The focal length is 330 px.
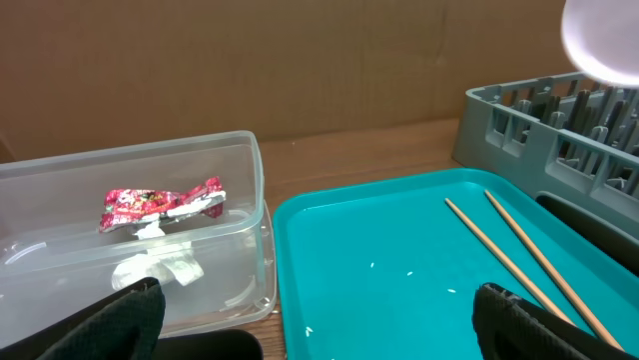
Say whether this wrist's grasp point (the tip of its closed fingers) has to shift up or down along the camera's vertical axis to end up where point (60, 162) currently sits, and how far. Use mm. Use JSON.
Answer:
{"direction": "up", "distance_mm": 54}

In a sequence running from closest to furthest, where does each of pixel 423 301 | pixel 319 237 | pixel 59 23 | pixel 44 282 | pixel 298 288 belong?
1. pixel 44 282
2. pixel 423 301
3. pixel 298 288
4. pixel 319 237
5. pixel 59 23

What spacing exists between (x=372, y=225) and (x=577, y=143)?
0.225 meters

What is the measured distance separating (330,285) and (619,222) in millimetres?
276

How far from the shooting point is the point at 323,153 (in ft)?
1.823

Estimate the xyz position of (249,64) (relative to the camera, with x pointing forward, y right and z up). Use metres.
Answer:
(0.546, -0.121, 0.196)

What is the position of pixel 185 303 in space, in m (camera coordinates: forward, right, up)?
(0.263, -0.111, -0.100)

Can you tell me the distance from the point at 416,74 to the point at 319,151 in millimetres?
234

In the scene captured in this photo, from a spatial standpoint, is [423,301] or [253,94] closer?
[423,301]

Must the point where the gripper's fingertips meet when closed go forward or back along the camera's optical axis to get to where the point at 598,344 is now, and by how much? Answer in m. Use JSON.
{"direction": "back", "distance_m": 0.035}

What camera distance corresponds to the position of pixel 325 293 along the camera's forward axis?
30.1cm

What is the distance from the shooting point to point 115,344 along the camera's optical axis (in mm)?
75

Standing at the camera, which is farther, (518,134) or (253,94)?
(253,94)

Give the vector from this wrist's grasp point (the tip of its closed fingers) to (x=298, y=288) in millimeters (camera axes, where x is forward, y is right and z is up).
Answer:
(214, -21, -69)

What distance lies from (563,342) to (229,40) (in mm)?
564

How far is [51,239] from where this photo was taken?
0.385 metres

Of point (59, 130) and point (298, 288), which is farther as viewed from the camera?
point (59, 130)

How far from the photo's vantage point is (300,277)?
32.0 cm

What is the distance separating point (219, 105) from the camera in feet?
1.881

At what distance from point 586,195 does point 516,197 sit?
0.240 feet

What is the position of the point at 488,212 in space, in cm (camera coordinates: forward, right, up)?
(38.3, 19.9, -3.7)

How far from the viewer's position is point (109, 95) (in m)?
0.540

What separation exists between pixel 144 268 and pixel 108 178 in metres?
0.189

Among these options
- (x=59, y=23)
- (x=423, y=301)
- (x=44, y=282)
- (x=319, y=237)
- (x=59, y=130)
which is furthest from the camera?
(x=59, y=130)

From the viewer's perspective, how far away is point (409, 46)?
570mm

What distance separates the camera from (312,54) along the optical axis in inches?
21.70

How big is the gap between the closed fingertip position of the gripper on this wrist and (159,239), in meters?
0.169
